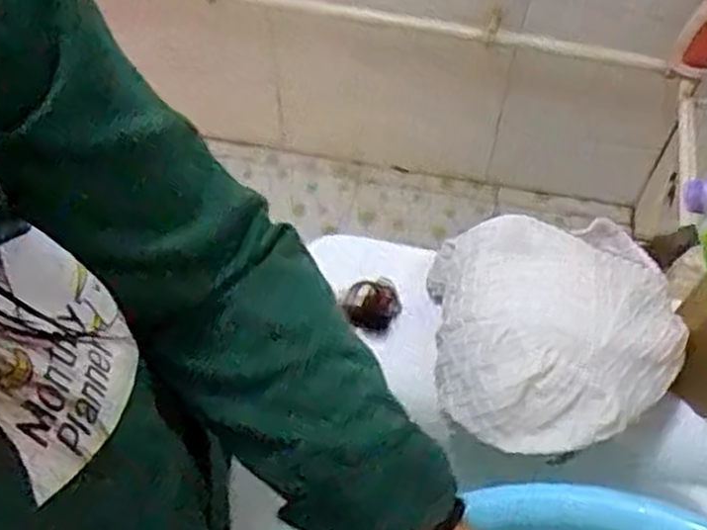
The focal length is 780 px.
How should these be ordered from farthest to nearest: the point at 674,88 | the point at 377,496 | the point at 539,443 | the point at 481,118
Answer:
the point at 481,118
the point at 674,88
the point at 539,443
the point at 377,496

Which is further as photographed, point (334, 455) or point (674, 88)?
point (674, 88)

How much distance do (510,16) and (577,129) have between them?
255 millimetres

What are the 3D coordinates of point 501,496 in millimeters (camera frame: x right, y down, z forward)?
(84, 131, 437)

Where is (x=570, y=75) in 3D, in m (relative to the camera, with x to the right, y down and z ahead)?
(0.370, -0.323, 1.318)

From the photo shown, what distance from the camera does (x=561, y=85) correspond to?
4.417 feet

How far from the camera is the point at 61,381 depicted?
24.7 cm

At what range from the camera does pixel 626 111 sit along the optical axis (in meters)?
1.334

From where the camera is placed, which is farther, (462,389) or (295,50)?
(295,50)

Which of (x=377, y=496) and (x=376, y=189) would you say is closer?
(x=377, y=496)

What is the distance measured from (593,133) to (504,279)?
1.020 metres

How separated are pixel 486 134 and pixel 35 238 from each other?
4.434ft

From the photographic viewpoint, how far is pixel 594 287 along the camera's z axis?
0.461 m

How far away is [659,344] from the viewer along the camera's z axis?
45.3cm

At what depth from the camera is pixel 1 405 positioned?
0.734 ft

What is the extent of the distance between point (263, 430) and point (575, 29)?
1100mm

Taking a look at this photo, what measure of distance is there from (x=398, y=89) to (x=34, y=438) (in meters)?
1.385

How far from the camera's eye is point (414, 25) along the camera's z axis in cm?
139.2

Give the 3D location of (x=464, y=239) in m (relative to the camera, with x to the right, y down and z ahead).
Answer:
(0.074, -0.017, 0.518)

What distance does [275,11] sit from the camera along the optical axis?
5.024 ft

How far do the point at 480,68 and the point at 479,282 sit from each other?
996mm

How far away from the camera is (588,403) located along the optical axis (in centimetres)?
43.5

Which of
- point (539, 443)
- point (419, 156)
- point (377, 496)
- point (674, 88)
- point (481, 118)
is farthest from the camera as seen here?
point (419, 156)
